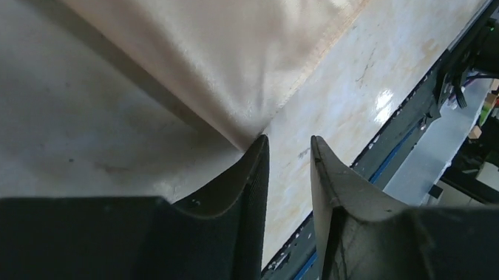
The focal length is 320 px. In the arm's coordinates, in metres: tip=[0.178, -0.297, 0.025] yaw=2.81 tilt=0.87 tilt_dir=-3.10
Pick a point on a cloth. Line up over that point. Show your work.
Cloth: at (226, 3)
Spot straight below the gripper: (269, 131)
Error right in the picture ≈ -0.020 m
Error up in the picture ≈ 0.068 m
Picture right, in the arm's axes = (cos(yaw), sin(yaw)) = (cos(2.81), sin(2.81)) = (-0.946, 0.326)
Picture up, in the arm's axes = (-sin(yaw), cos(yaw)) = (-0.326, -0.946)
Move = error right × picture right + error up × picture up = -0.020 × (-0.946, 0.326) + 0.068 × (-0.326, -0.946) = (-0.003, -0.071) m
Goal = tip + move = (0.178, -0.297) + (-0.003, -0.071) = (0.175, -0.368) m
Distance to move = √((-0.003)² + (-0.071)²) = 0.071 m
Lined up already (within 0.02 m)? 0.071 ≥ 0.02, so no
